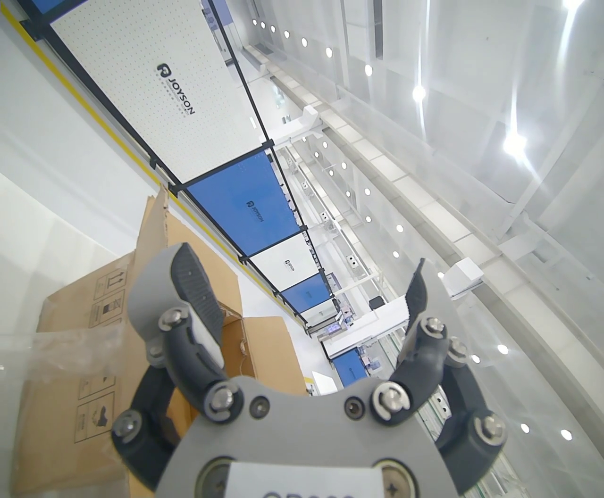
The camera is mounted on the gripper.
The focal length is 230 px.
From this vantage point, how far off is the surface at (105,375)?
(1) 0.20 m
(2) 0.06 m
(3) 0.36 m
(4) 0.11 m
1
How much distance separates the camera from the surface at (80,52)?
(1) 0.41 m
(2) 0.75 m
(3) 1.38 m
3
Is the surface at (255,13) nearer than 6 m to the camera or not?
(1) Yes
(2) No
2
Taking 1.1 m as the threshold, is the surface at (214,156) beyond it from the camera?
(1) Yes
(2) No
1
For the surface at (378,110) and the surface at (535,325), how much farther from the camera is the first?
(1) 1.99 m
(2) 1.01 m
1
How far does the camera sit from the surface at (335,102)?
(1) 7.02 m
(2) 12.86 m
1
